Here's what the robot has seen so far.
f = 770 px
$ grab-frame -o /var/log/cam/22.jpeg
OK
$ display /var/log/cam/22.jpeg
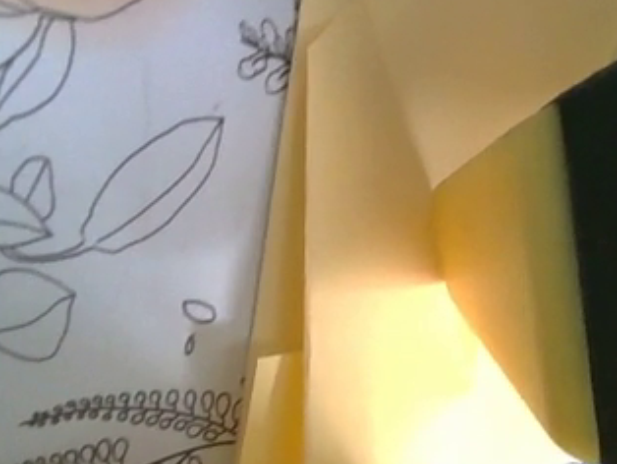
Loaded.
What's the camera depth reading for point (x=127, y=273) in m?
0.084 metres
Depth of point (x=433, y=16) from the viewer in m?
0.109 metres
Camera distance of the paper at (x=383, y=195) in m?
0.106 metres
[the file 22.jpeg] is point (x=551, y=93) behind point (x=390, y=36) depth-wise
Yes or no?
Yes
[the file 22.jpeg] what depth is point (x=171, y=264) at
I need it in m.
0.087 metres
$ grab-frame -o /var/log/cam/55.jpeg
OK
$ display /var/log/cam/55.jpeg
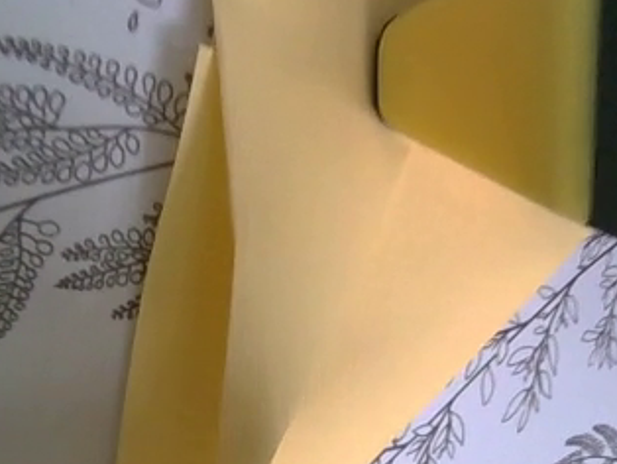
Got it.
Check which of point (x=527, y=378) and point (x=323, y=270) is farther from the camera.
Point (x=527, y=378)
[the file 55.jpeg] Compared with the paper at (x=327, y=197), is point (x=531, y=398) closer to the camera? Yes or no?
No
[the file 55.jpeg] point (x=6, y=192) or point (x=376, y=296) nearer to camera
Point (x=6, y=192)
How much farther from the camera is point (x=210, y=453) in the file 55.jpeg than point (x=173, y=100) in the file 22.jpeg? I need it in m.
0.025 metres
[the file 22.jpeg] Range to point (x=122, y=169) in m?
0.083 metres
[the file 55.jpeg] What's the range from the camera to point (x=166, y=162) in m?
0.101 metres
